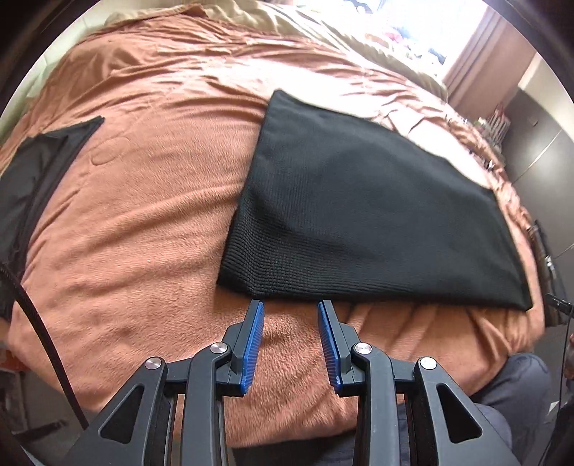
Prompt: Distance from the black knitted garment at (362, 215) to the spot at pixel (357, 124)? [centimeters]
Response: 20.0 cm

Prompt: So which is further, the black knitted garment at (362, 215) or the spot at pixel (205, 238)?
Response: the black knitted garment at (362, 215)

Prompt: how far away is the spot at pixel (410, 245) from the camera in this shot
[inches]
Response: 8.0 in

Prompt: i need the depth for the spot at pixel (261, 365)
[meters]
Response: 0.127 m

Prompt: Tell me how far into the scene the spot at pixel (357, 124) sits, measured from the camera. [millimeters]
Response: 303 mm

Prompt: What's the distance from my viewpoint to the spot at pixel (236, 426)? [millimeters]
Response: 102 mm

